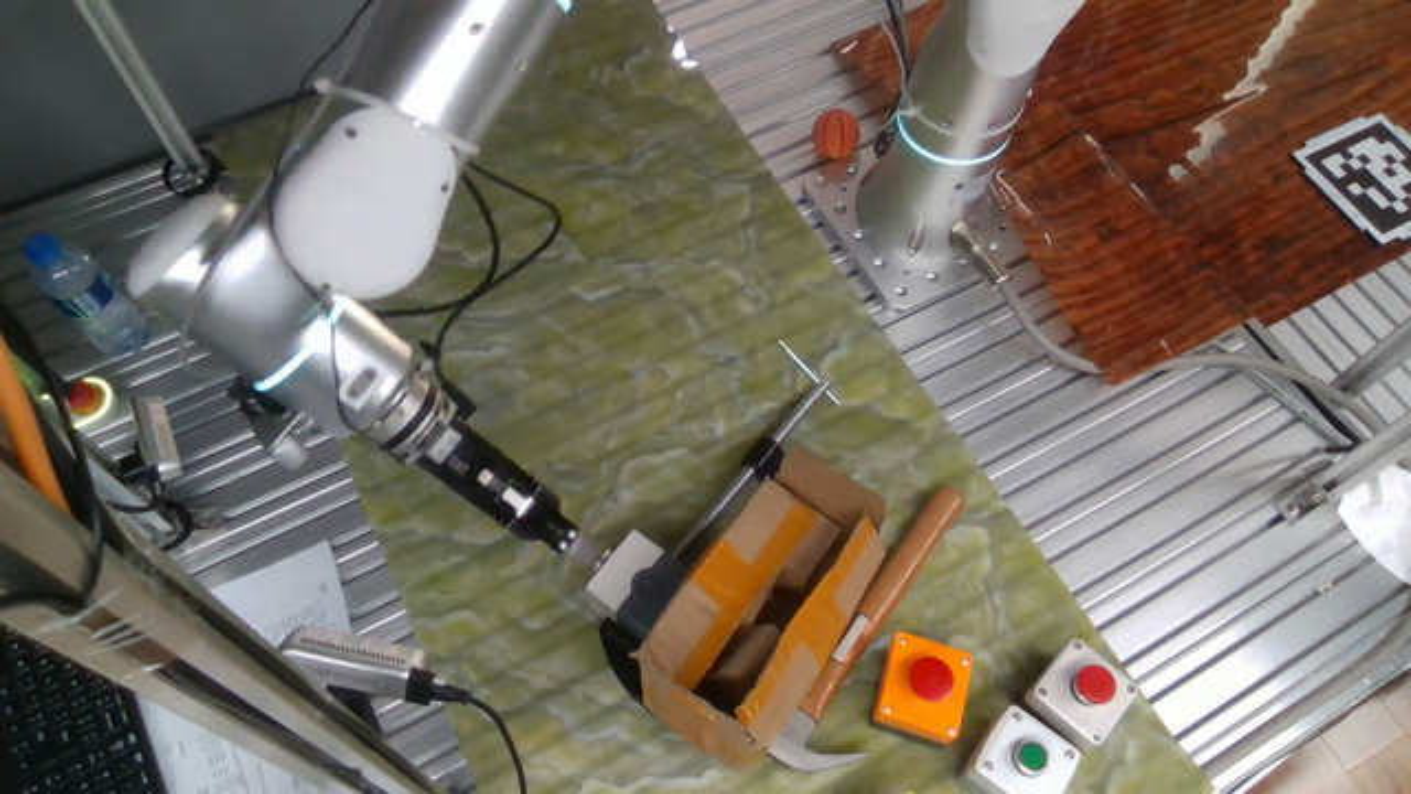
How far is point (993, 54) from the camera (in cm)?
94.0
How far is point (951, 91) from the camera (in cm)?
100.0
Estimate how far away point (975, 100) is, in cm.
99.8
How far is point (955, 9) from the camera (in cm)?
93.4
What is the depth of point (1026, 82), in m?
1.00
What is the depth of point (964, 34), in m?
0.94
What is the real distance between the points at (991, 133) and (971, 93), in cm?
6.6
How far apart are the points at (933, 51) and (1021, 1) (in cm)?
12.4
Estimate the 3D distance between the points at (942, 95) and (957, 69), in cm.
3.9
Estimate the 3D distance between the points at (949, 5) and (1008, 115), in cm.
14.1
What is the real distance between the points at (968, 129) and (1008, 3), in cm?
16.7
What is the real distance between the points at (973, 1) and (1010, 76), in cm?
10.6
